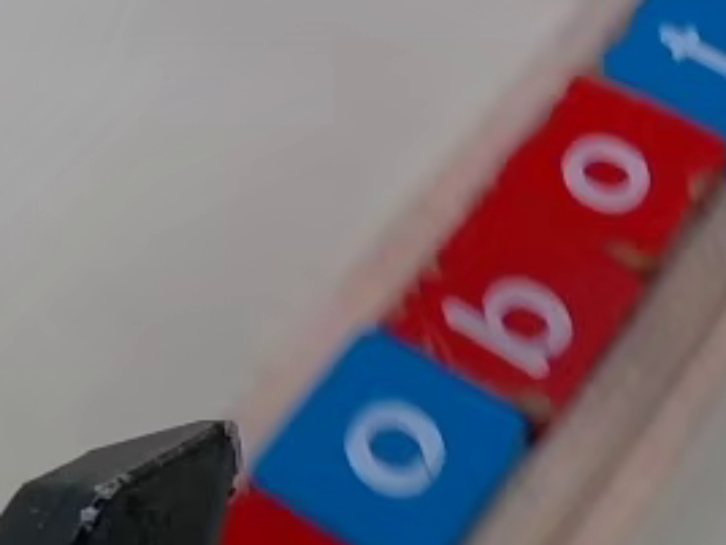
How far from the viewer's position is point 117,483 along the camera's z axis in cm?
7.7

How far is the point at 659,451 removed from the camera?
159 mm

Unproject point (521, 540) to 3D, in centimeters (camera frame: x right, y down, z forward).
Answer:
(2.3, 3.9, 15.2)

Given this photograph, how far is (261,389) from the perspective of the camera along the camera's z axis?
171 millimetres

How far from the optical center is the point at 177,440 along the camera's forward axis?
0.091m

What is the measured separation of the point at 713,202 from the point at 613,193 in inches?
0.75

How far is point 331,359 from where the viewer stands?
0.562ft

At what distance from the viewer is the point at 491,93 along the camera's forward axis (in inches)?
7.83

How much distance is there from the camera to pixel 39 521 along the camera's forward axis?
7.3 centimetres

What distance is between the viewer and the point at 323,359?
0.172 m

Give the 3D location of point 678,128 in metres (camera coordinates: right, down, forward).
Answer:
(0.054, -0.025, 0.180)

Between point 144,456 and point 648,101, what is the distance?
4.98 inches

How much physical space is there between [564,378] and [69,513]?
0.100 m

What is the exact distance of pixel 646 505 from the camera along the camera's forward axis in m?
0.155

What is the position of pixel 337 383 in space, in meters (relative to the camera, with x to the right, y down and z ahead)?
(-0.004, 0.017, 0.162)
